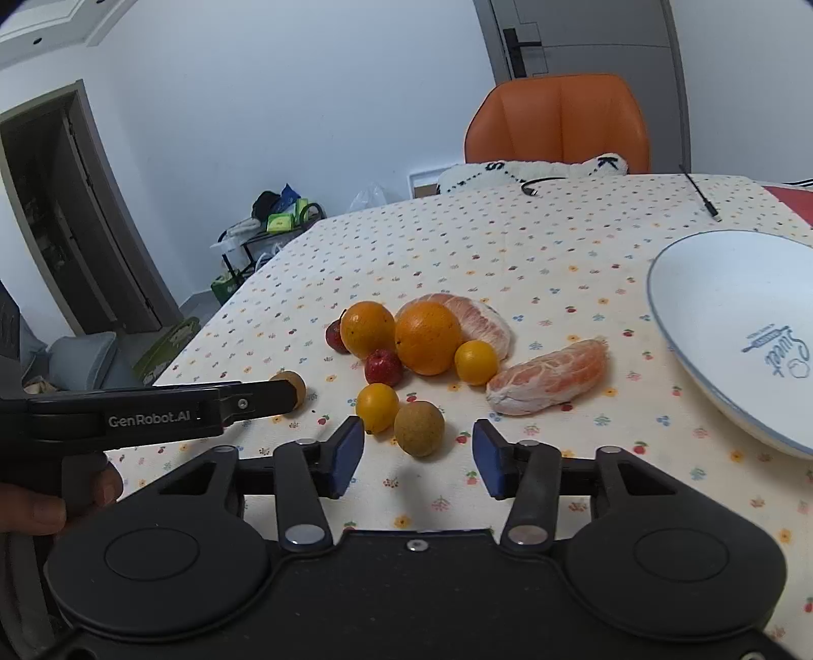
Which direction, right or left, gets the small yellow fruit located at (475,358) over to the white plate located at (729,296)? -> Right.
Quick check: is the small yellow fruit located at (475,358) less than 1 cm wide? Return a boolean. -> False
